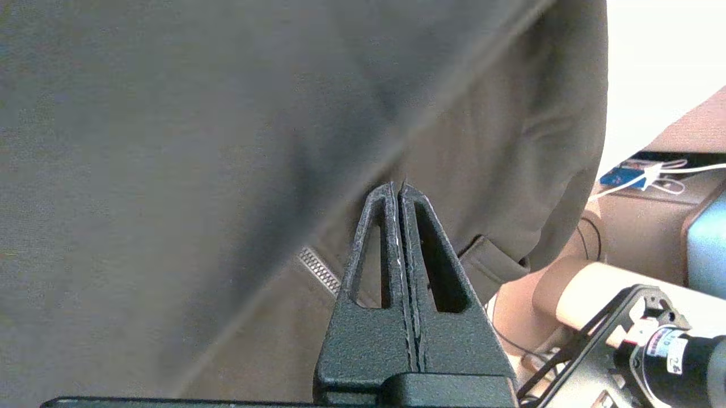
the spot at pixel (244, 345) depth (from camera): 20.2 cm
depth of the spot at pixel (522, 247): 32.1 cm
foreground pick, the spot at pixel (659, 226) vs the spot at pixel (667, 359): the spot at pixel (667, 359)
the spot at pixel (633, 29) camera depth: 36.6 cm
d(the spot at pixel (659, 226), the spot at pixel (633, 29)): 113.0 cm
